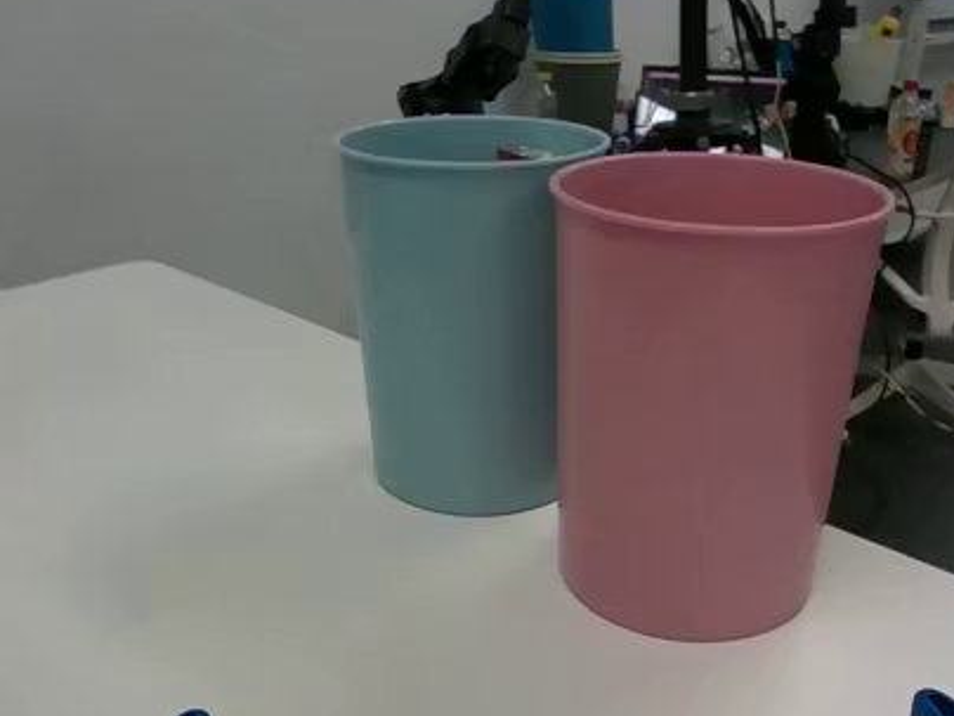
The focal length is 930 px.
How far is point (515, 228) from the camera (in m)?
0.505
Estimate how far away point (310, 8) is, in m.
1.706
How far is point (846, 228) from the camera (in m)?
0.387
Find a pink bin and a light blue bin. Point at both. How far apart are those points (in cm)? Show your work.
Pink bin: at (709, 350), depth ≈ 40.6 cm
Light blue bin: at (454, 272), depth ≈ 51.4 cm
Offset across the image ≈ 13.6 cm
Depth offset = 51.4 - 40.6 = 10.8 cm
Total distance = sqrt(offset across the image^2 + depth offset^2) = sqrt(13.6^2 + 10.8^2) = 17.4 cm
